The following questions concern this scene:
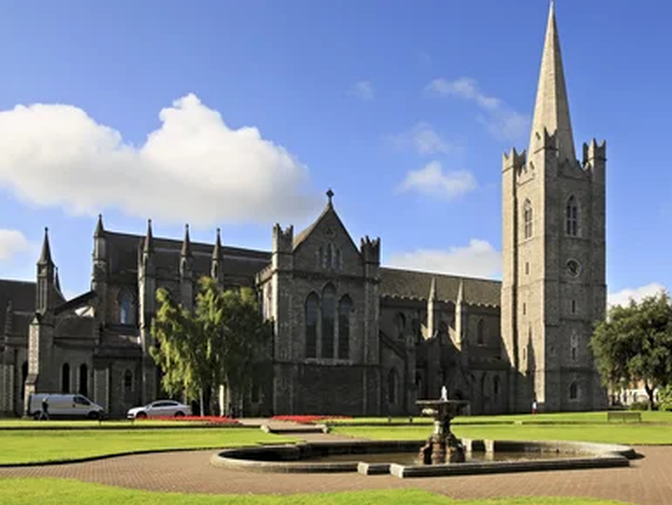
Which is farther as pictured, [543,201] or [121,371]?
[543,201]

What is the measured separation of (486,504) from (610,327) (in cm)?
5706

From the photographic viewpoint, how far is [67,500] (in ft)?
48.0

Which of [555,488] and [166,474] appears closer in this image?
[555,488]

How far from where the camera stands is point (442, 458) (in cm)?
2256

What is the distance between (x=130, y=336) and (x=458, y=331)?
101ft

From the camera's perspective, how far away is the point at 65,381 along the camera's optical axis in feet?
201

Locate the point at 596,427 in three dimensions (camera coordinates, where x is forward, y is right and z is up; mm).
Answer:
(43034, 14446, -9708)

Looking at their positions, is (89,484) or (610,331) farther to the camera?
(610,331)

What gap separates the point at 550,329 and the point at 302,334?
86.4ft

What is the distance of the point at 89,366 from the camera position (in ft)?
203

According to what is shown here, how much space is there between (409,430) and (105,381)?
3091 centimetres

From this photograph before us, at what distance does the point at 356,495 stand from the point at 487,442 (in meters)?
14.0

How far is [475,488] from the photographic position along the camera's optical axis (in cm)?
1630

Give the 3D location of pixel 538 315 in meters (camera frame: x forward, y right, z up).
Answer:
(77.60, 20.06, -6.23)

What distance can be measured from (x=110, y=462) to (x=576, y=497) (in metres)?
14.0

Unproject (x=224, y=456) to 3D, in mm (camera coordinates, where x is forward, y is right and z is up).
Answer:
(22492, -3127, -5749)

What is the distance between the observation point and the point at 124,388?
6253 centimetres

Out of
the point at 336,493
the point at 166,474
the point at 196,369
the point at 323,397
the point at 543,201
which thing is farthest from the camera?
the point at 543,201

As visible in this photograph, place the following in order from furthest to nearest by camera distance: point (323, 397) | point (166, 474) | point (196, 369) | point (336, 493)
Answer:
point (323, 397)
point (196, 369)
point (166, 474)
point (336, 493)

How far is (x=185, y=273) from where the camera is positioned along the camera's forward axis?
228 feet

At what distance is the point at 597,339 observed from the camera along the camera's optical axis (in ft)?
222

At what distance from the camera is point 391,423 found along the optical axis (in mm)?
44145
